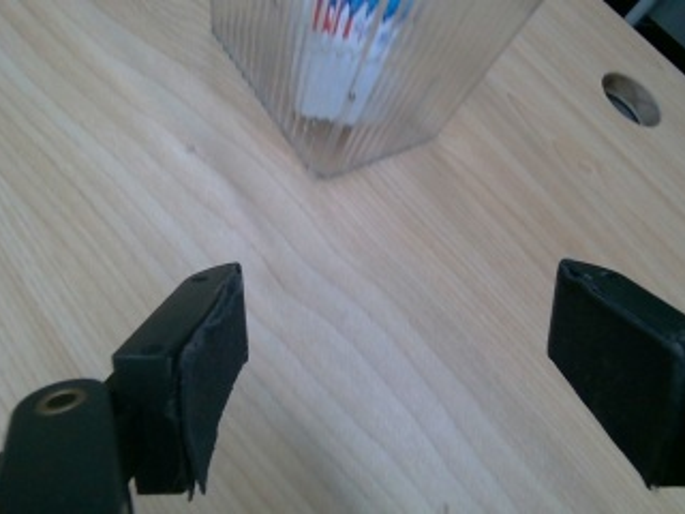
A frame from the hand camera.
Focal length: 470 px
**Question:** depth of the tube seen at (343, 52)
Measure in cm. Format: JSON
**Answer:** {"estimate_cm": 16}

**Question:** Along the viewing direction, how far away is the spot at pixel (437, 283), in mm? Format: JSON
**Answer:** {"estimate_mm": 198}

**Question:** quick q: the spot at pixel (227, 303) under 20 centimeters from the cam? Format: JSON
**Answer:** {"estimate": true}

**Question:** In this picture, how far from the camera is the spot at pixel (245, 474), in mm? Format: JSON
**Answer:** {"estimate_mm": 146}

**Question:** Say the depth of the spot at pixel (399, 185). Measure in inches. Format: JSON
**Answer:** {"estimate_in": 9}

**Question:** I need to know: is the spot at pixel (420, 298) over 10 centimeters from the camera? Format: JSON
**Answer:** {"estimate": true}

